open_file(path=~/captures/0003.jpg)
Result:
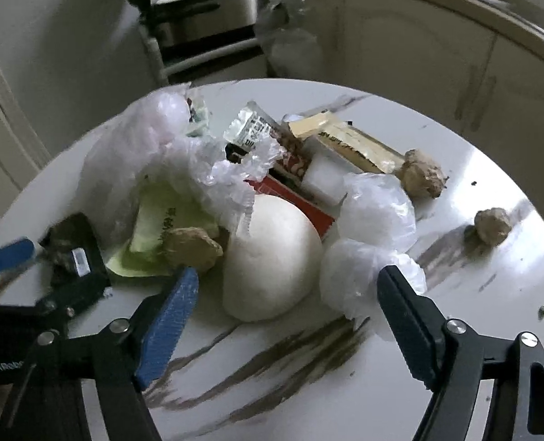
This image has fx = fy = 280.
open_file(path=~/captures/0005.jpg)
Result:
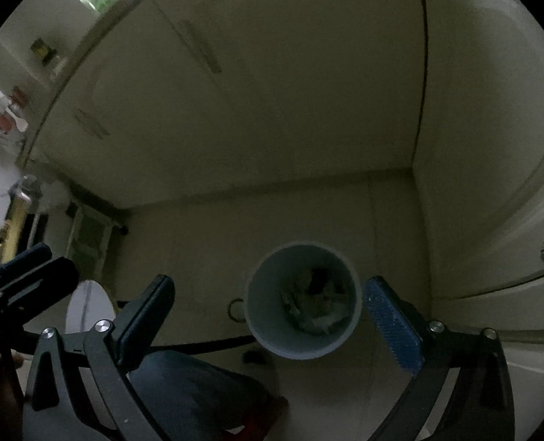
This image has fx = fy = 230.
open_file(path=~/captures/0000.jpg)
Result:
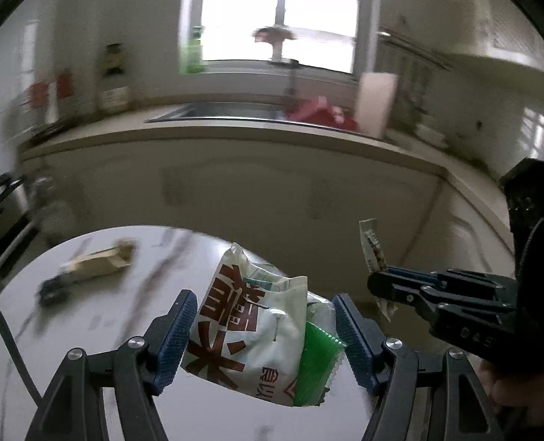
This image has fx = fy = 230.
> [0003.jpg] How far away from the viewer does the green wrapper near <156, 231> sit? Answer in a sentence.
Looking through the camera, the green wrapper near <156, 231> is about 15.7 centimetres away.
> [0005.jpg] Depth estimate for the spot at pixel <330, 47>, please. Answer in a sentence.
Along the camera's viewing axis, the spot at pixel <330, 47> is 30.1 centimetres out.
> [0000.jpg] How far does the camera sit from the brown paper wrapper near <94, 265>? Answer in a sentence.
Looking through the camera, the brown paper wrapper near <94, 265> is about 27.8 centimetres away.
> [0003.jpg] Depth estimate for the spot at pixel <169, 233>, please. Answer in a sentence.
The estimated depth of the spot at pixel <169, 233> from the camera is 13.5 centimetres.
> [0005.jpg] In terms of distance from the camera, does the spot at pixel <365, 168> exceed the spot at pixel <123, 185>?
No
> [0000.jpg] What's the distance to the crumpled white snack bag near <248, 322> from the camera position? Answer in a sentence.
The crumpled white snack bag near <248, 322> has a depth from the camera of 9.6 centimetres.
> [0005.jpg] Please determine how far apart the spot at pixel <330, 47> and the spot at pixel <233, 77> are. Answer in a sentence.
As the crow flies, the spot at pixel <330, 47> to the spot at pixel <233, 77> is 19.4 centimetres.
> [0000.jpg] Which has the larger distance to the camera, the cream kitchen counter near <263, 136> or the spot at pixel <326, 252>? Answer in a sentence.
Comparing the spot at pixel <326, 252> and the cream kitchen counter near <263, 136>, the more distant object is the spot at pixel <326, 252>.
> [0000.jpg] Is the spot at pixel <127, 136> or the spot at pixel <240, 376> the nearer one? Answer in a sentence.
Comparing the spot at pixel <127, 136> with the spot at pixel <240, 376>, the nearer to the camera is the spot at pixel <240, 376>.
